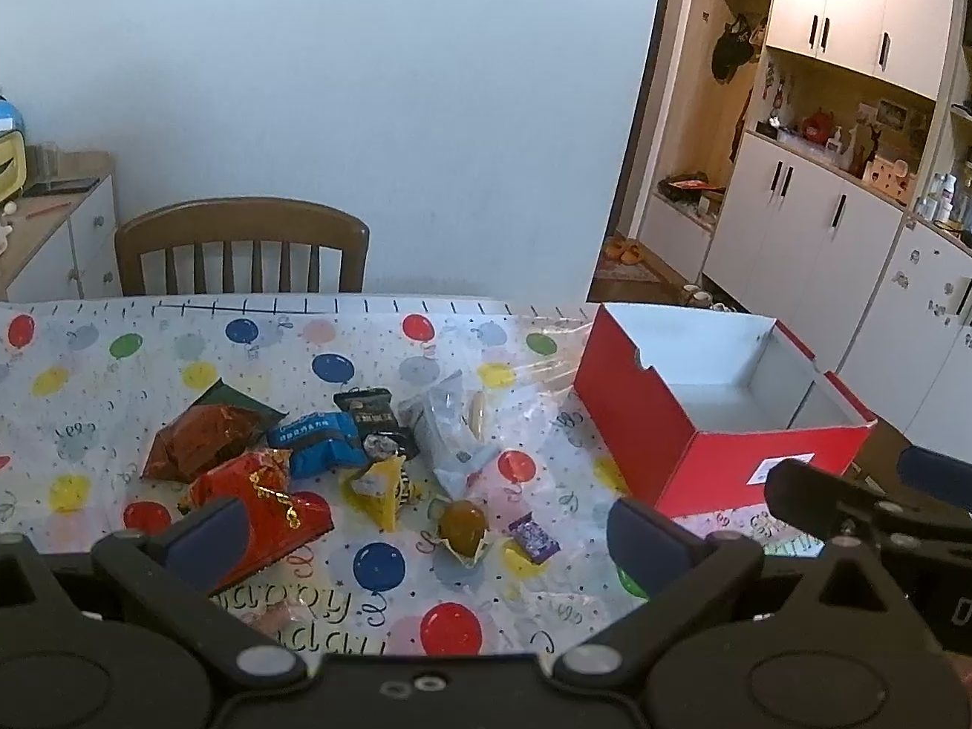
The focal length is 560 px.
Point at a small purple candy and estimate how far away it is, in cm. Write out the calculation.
Pixel: (533, 536)
Edges: (516, 519), (549, 558)
Span in the image = √((549 − 516)² + (558 − 519)²) = 51 px
Physical span ≈ 4.1 cm
Distance from the camera = focal length × physical span ÷ span in the image = 560 × 4.1 ÷ 51 = 45.0 cm
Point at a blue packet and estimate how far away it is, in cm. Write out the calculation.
Pixel: (318, 443)
Edges: (311, 414), (322, 471)
Span in the image = √((322 − 311)² + (471 − 414)²) = 58 px
Physical span ≈ 4.8 cm
Distance from the camera = focal length × physical span ÷ span in the image = 560 × 4.8 ÷ 58 = 46.3 cm
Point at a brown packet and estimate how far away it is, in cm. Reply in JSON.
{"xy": [199, 443], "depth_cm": 38.6}
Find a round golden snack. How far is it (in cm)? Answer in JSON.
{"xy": [464, 525], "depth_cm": 40.2}
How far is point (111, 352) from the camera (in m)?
0.549
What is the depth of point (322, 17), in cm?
99.7
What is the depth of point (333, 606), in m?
0.356
